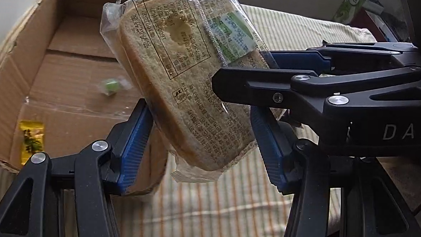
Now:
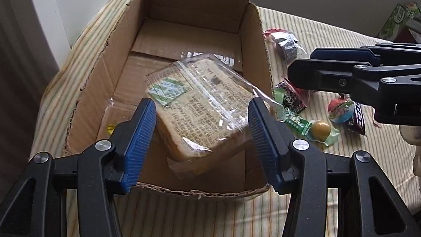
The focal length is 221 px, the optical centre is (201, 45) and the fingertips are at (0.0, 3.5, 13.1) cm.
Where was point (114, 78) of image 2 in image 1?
[28, 76]
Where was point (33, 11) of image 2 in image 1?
out of view
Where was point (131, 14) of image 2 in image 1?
[43, 13]
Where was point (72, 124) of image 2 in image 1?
out of view
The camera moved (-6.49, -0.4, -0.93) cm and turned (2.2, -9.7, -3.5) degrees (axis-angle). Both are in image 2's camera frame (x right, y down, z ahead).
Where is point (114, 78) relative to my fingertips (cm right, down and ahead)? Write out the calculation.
Match in image 1: (28, 76)
Lens distortion: too large to triangulate
Depth by eye ≈ 22.9 cm
Right of the camera ≈ -9.6 cm
Down from the camera ≈ 3.6 cm
Offset = (right, down, depth) - fingertips = (-9.6, 3.6, 22.9) - (0.0, 3.5, 13.1) = (-9.6, 0.1, 9.8) cm
If I closed now, would that point be between the fingertips? no
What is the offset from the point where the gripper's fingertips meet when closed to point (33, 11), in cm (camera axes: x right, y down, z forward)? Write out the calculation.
Match in image 1: out of view, so can't triangulate
Depth by eye ≈ 15.8 cm
Right of the camera ≈ -15.4 cm
Down from the camera ≈ -3.1 cm
Offset = (right, down, depth) - fingertips = (-15.4, -3.1, 15.8) - (0.0, 3.5, 13.1) = (-15.4, -6.6, 2.7) cm
If I closed now, would that point be between the fingertips? no
